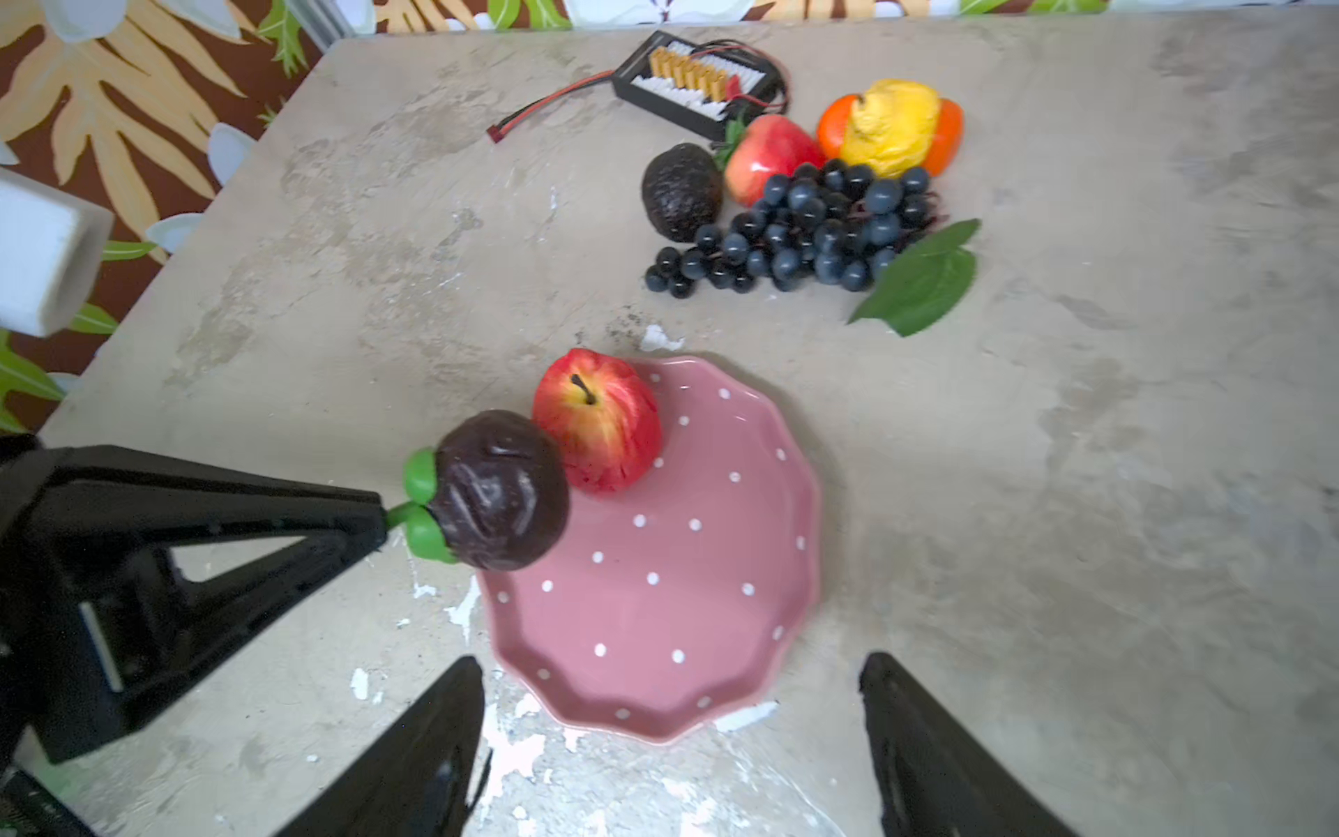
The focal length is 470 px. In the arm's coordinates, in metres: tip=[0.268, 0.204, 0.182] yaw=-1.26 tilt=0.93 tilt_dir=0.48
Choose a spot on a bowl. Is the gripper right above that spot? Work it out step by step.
Bowl: pixel (688, 614)
Where the gripper would land: (736, 674)
Offset right in the image ≈ -0.024 m
Offset up in the image ≈ 0.027 m
Image right, in the arm's axes = (cos(yaw), sin(yaw)) = (cos(-1.26), sin(-1.26)) = (0.306, -0.952)
Image up, in the arm's axes = (-sin(yaw), cos(yaw)) = (0.952, 0.306)
Move = offset right × image right + offset up × image up = -0.024 × (0.306, -0.952) + 0.027 × (0.952, 0.306) = (0.018, 0.031) m
Goal = tip + move = (0.268, 0.204) + (0.018, 0.031) = (0.286, 0.235) m
Distance to move = √(0.018² + 0.031²) = 0.036 m
Lined up (within 0.02 m)? 0.036 ≥ 0.02, so no
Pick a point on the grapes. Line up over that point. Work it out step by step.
Grapes: pixel (805, 224)
Where the gripper would land: (736, 674)
Offset right in the image ≈ 0.056 m
Offset up in the image ≈ 0.224 m
Image right, in the arm's axes = (cos(yaw), sin(yaw)) = (cos(-1.26), sin(-1.26)) = (0.306, -0.952)
Image up, in the arm's axes = (-sin(yaw), cos(yaw)) = (0.952, 0.306)
Move = offset right × image right + offset up × image up = 0.056 × (0.306, -0.952) + 0.224 × (0.952, 0.306) = (0.230, 0.015) m
Goal = tip + move = (0.268, 0.204) + (0.230, 0.015) = (0.498, 0.219) m
Distance to move = √(0.230² + 0.015²) = 0.230 m
Lined up to begin with (within 0.02 m)? 0.230 ≥ 0.02, so no
